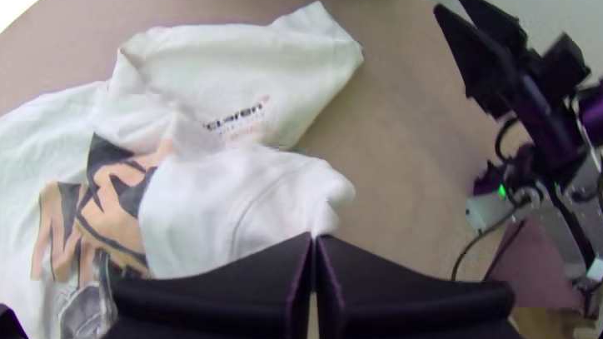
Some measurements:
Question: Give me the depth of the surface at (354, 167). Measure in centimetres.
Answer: Approximately 31.5 cm.

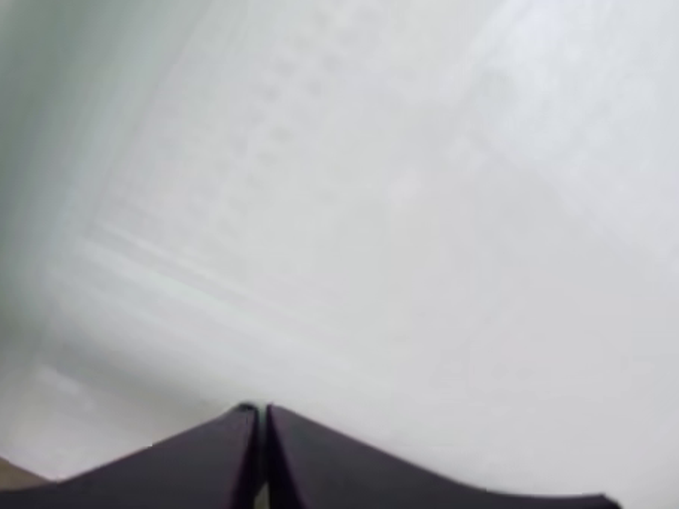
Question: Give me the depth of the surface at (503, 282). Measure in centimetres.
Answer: Approximately 45.7 cm.

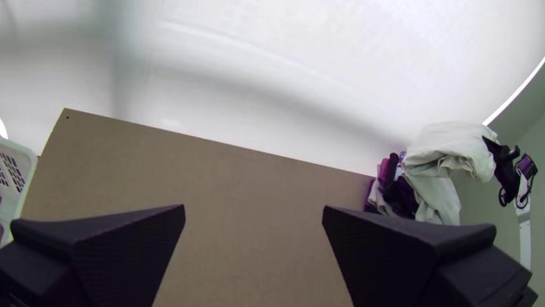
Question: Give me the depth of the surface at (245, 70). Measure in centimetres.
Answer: Approximately 47.9 cm.

